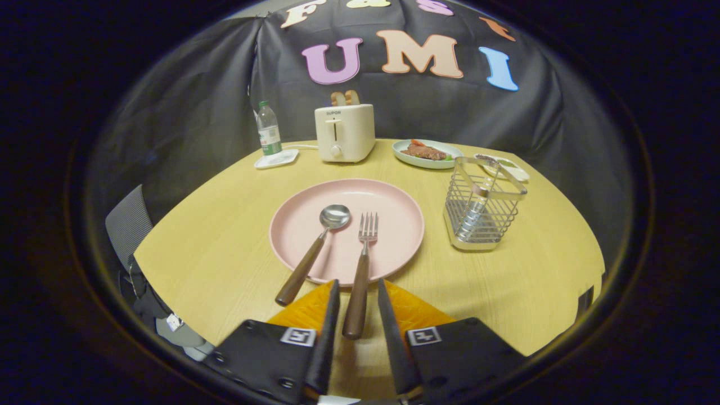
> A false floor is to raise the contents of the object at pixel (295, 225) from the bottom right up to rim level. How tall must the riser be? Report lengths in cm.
2.6 cm.
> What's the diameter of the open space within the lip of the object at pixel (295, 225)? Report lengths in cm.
20.3 cm.
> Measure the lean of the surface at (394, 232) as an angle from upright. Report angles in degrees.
81 degrees.
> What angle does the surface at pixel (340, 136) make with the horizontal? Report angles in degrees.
86 degrees.
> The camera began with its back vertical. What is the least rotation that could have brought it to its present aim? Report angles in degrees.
38 degrees.
